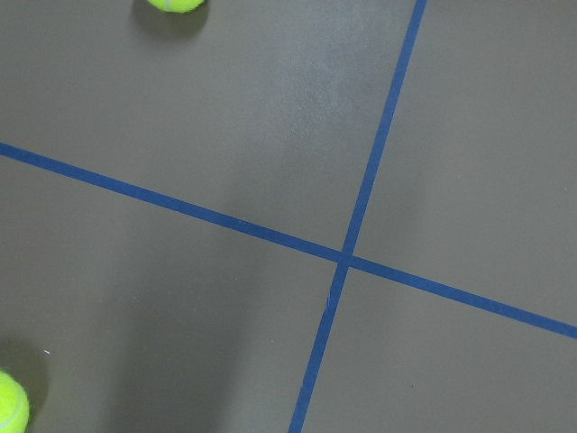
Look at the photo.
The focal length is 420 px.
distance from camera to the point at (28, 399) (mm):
324
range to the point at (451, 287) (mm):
362
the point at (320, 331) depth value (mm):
349
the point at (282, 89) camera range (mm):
377
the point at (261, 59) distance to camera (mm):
380
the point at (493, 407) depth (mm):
350
